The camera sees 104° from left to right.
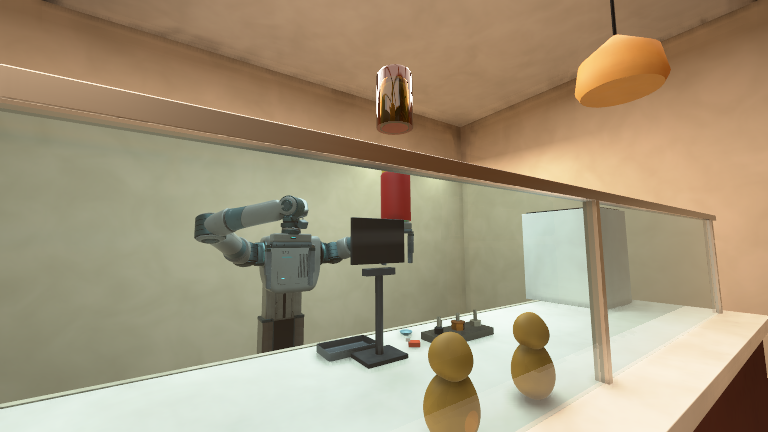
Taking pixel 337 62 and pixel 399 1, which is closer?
pixel 399 1

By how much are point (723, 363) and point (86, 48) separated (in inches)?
166.50

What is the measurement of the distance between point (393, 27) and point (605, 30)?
190.9 centimetres

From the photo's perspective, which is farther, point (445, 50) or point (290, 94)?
point (290, 94)

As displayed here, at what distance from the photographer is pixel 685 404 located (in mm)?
724

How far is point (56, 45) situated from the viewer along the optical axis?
7.756 ft

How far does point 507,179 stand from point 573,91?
12.214 ft

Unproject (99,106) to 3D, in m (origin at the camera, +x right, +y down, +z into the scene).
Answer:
(-0.269, -0.103, 0.286)

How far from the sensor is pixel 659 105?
2863mm

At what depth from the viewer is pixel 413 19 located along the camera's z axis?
2569 mm

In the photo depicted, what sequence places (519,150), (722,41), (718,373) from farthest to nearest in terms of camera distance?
(519,150)
(722,41)
(718,373)

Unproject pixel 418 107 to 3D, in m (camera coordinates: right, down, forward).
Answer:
(0.481, -1.513, 4.217)

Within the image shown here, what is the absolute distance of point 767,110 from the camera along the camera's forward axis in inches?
91.66

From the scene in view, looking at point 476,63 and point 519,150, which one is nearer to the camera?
point 476,63

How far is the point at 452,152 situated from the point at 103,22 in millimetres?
4150

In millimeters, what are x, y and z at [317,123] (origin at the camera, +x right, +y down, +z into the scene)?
(-778, -1082, 3538)

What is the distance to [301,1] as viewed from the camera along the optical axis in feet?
7.777

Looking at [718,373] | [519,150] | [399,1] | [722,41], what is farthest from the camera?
[519,150]

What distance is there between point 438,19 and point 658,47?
174.2cm

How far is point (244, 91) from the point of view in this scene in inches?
122.63

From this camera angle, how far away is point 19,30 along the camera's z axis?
2.260 metres

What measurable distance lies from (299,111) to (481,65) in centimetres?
205.5

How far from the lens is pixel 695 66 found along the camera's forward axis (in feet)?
8.765
